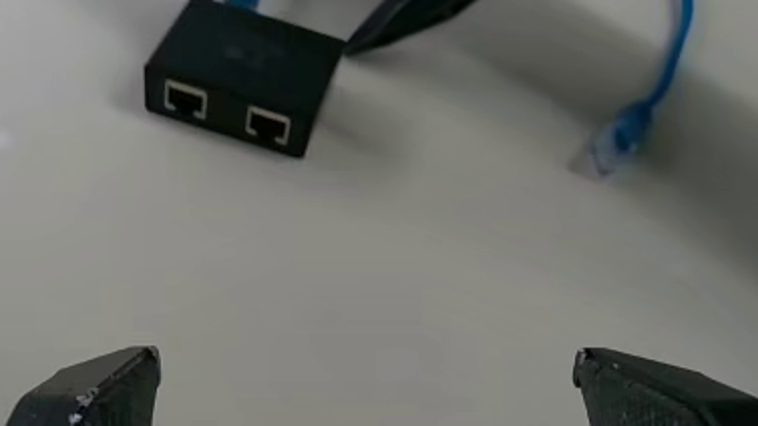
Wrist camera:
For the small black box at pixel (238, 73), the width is 52 millimeters.
